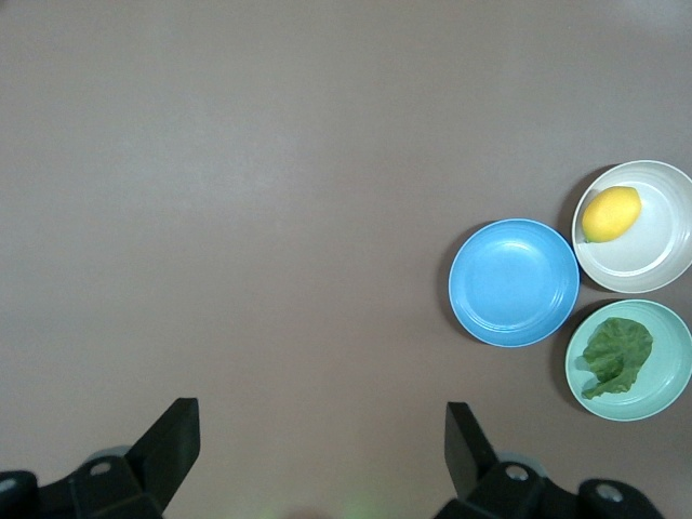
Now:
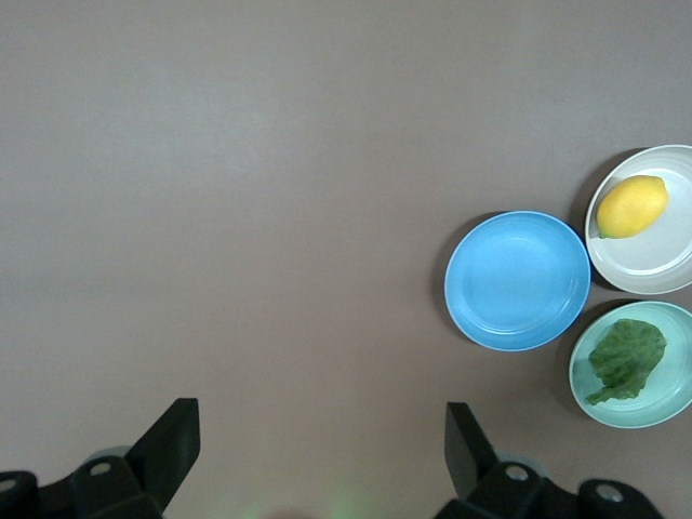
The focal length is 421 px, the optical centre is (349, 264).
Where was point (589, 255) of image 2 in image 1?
[577, 258]
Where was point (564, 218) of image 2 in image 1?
[553, 226]
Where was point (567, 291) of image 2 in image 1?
[559, 291]
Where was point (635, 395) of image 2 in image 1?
[627, 389]
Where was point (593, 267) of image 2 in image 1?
[581, 269]
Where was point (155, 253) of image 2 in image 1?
[187, 261]
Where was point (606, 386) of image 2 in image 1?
[600, 381]
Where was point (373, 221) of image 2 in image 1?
[383, 230]
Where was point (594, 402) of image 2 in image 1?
[590, 397]
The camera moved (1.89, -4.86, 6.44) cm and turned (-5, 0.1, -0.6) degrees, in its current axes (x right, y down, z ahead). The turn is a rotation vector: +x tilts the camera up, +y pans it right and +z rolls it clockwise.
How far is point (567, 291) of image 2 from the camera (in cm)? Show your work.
In image 1: (559, 291)
Lens distortion: small
Without the rotation = (559, 291) rotated by (5, -0.1, 0.6) degrees = (558, 256)
Parallax in y = 256 - 291 = -35 px
Pixels from centre = 256 - 264 = -8 px
Depth = (focal length * move down - pixels from centre * move ahead) / parallax = (421 * (-4.86) - (-8) * 6.44) / (-35) = (-2046.06 - (-51.52)) / (-35) = -1994.54 / (-35) = 57.0 cm
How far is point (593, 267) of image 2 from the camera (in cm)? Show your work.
In image 1: (581, 269)
Lens distortion: small
Without the rotation = (581, 269) rotated by (5, -0.1, 0.6) degrees = (581, 235)
Parallax in y = 235 - 267 = -32 px
Pixels from centre = 235 - 264 = -29 px
Depth = (focal length * move down - pixels from centre * move ahead) / parallax = (421 * (-4.86) - (-29) * 6.44) / (-32) = (-2046.06 - (-186.76)) / (-32) = -1859.3 / (-32) = 58.1 cm
